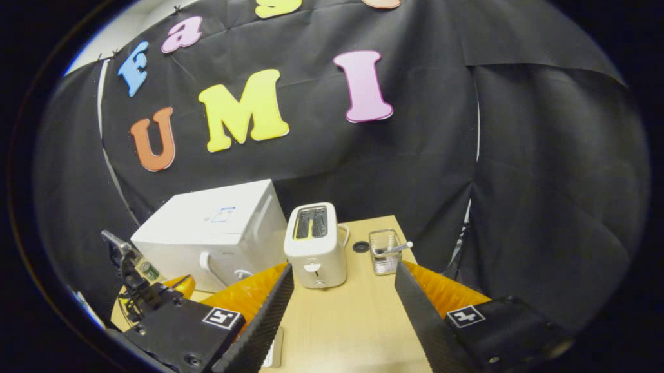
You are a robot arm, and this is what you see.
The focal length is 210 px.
The distance between the lens and the wooden table seen at 340,336 is 33.4 centimetres.
The scene depth at the cream toaster seen at 316,243 is 44.3 centimetres.
Seen from the camera, the microwave seen at 212,227 lies at a depth of 39.3 centimetres.
The scene depth at pixel 383,165 is 77.2 centimetres.
Taking depth into account, the cream toaster seen at 316,243 and pixel 468,161 are 75.6 centimetres apart.
Pixel 468,161 sits 75.8 centimetres from the camera.
